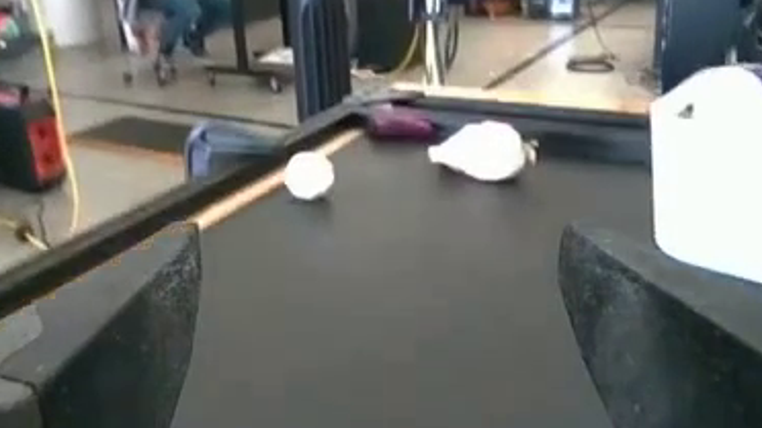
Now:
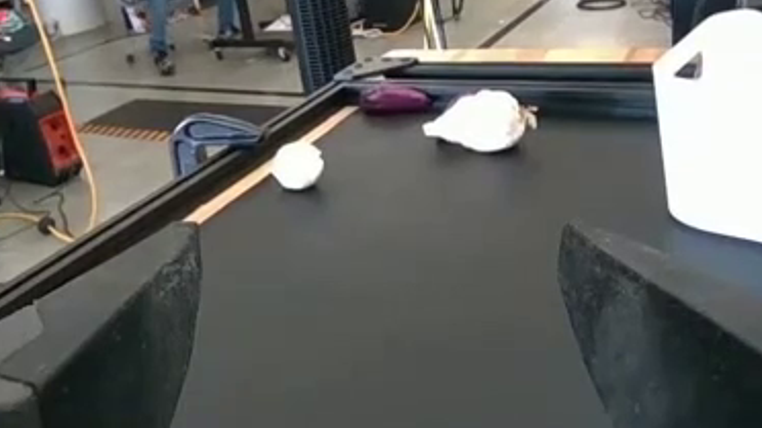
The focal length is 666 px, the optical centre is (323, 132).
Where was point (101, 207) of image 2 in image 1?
[82, 218]
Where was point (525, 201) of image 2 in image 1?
[523, 226]
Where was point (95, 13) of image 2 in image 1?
[91, 28]
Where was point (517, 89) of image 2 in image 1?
[518, 125]
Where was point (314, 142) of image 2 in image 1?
[327, 156]
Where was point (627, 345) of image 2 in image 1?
on the gripper
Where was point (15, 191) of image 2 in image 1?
out of view
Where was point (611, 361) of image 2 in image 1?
on the gripper
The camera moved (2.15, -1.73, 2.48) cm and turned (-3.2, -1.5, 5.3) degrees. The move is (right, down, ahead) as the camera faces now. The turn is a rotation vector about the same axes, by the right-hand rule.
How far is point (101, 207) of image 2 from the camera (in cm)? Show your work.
In image 1: (82, 218)
Lens distortion: small
Without the rotation = (82, 218) rotated by (3.2, 1.5, -5.3) degrees = (110, 201)
Parallax in x = 110 - 101 = 9 px, too small to triangulate
Depth ≈ 247.7 cm
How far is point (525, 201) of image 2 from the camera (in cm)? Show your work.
In image 1: (523, 226)
Lens distortion: small
Without the rotation = (523, 226) rotated by (3.2, 1.5, -5.3) degrees = (547, 169)
Parallax in y = 169 - 201 = -32 px
Pixels from centre = 169 - 132 = 37 px
Depth = (focal length · move down - pixels from centre · move ahead) / parallax = (666 · (-1.73) - 37 · 2.48) / (-32) = (-1152.18 - 91.76) / (-32) = -1243.94 / (-32) = 38.9 cm
